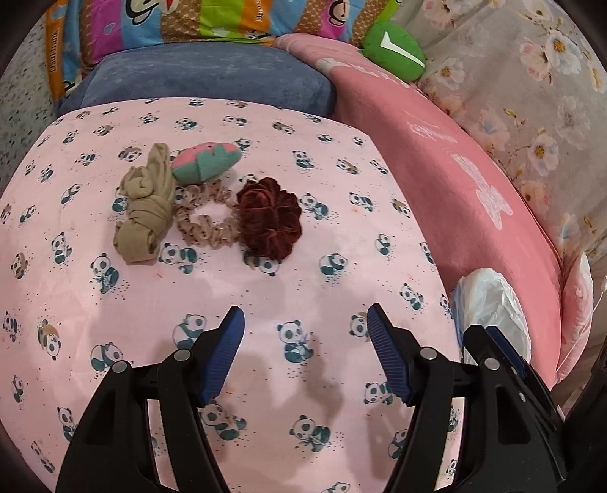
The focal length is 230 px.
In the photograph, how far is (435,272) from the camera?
28.5cm

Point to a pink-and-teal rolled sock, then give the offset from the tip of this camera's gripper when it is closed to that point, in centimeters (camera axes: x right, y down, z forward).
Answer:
[207, 161], offset (-8.5, -10.9, 5.3)

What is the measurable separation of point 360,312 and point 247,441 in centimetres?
15.6

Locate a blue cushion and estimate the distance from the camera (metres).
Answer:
[205,76], 0.398 metres

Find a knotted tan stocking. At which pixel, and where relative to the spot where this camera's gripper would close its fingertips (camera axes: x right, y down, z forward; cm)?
(146, 212), offset (-12.6, -6.2, 2.5)

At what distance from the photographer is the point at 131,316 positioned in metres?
0.14

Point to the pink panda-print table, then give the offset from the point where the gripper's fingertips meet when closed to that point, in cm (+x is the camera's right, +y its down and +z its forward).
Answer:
[342, 235], offset (4.2, -4.7, 12.7)

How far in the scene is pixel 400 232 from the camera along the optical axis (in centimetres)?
29.7

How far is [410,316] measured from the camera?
0.23 m

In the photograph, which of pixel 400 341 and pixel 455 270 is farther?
pixel 455 270

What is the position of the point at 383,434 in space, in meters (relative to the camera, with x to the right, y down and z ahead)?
(0.074, 0.176, 0.156)

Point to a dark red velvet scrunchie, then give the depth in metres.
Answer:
(271,218), 0.183 metres

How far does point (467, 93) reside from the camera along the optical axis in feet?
2.34

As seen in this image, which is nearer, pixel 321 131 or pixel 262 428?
pixel 262 428

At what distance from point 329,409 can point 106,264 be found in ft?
0.75

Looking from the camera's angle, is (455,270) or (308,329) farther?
(455,270)

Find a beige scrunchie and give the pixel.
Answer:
(207, 224)

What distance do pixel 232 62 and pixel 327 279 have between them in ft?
2.15

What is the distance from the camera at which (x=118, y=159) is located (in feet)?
0.67

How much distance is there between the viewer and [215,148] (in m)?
0.19

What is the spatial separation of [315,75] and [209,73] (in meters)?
0.34

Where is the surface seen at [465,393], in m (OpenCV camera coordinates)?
(0.062, 0.057, 0.061)

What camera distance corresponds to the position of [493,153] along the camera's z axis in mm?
745
